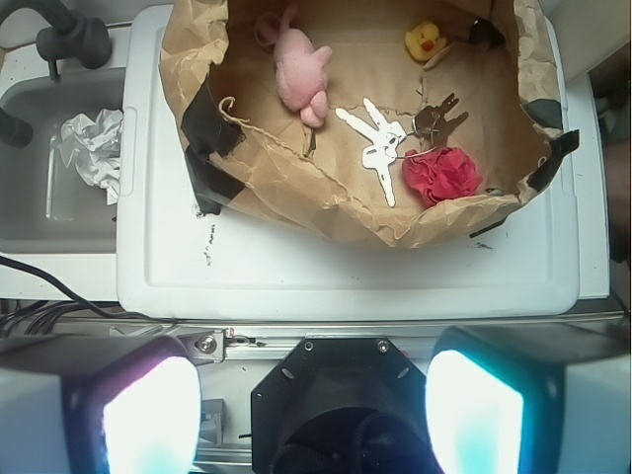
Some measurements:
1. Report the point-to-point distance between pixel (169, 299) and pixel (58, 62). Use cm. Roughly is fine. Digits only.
27
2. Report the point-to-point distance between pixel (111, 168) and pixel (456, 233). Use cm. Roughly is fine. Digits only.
30
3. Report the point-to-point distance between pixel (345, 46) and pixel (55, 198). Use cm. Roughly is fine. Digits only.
31
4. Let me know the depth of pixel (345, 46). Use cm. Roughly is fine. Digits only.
29
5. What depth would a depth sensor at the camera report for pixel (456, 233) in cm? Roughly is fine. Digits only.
18
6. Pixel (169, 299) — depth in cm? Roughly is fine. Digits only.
28
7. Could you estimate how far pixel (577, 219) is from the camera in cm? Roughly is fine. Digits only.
28
